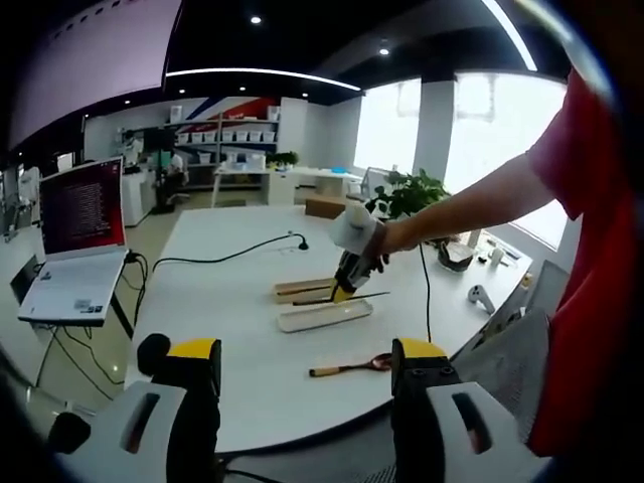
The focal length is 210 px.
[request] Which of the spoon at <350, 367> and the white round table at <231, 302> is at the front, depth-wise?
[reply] the spoon
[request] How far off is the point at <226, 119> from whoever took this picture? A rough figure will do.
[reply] approximately 15 ft
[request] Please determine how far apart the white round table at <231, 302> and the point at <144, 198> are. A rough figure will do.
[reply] approximately 13 ft
